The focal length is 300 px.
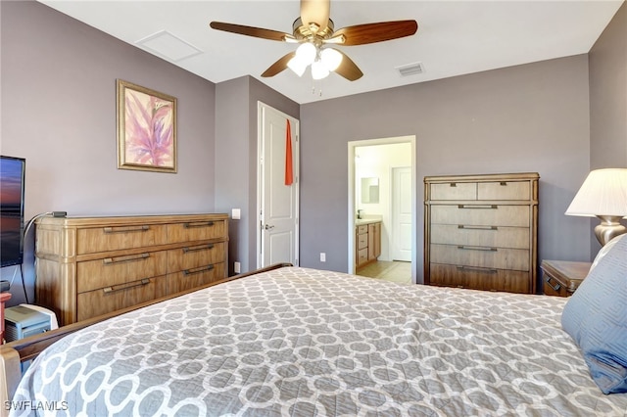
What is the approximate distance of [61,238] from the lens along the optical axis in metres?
1.92

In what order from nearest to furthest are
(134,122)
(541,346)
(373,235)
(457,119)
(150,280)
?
(541,346)
(150,280)
(134,122)
(457,119)
(373,235)

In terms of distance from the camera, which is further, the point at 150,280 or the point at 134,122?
the point at 134,122

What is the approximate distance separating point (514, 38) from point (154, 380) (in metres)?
3.45

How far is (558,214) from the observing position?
118 inches

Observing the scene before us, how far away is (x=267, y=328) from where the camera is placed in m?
1.03

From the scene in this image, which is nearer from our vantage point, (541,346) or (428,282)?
(541,346)

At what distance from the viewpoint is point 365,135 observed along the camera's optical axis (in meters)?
3.96

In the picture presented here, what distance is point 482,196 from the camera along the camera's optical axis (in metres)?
2.86

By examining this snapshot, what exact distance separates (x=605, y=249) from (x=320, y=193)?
3.25 metres

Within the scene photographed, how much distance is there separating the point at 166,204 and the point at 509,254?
3373 millimetres

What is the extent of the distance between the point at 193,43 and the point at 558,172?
12.2ft

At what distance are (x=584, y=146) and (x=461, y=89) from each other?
130 centimetres

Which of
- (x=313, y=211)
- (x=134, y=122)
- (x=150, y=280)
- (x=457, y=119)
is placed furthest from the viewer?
(x=313, y=211)

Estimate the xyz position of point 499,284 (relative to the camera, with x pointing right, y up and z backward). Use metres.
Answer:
(1.73, -0.71, -2.81)

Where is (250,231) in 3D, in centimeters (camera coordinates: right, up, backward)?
(-72, -26, -343)

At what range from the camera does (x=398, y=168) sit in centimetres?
636

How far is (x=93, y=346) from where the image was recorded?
0.89m

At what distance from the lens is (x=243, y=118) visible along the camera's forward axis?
3.43 m

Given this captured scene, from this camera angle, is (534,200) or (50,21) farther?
(534,200)

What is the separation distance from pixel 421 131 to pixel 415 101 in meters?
0.38

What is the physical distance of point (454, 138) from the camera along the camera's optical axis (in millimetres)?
3459

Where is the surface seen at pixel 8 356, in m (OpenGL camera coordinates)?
(-0.91, -0.44, -0.90)
